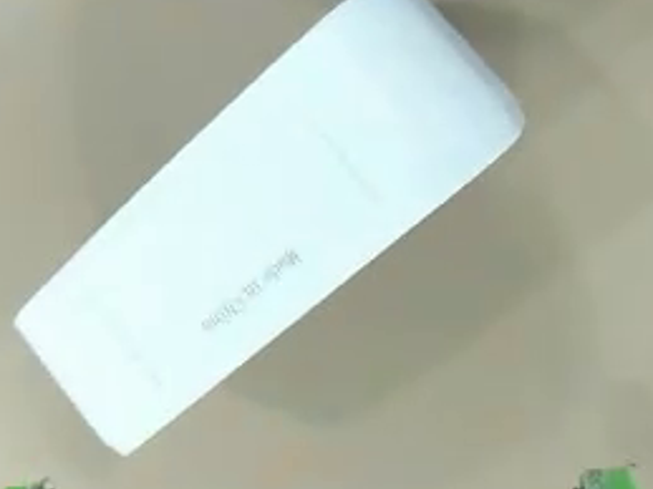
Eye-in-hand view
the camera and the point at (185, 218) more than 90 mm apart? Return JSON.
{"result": true}
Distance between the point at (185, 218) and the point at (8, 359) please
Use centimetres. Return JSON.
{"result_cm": 14.1}
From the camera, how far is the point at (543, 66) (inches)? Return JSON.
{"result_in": 9.8}
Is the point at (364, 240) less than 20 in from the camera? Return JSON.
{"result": true}
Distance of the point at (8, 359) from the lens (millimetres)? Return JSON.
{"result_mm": 313}
